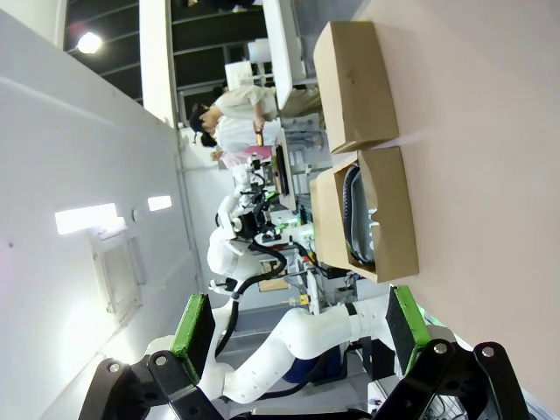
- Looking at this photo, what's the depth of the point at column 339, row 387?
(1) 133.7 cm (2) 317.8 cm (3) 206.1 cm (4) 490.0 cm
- (2) 317.8 cm
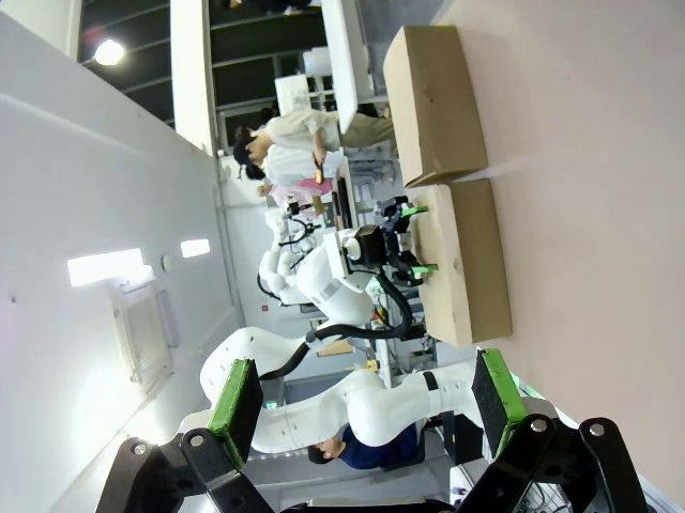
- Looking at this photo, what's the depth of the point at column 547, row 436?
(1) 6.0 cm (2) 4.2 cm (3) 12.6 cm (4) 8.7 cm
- (4) 8.7 cm
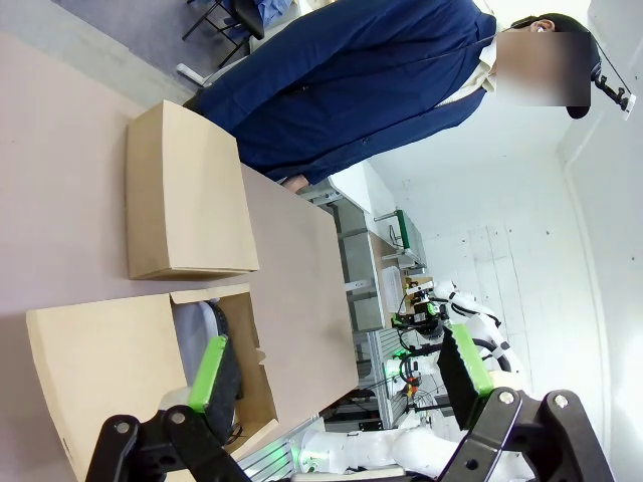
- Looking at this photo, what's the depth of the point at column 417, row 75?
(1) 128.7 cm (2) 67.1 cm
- (2) 67.1 cm
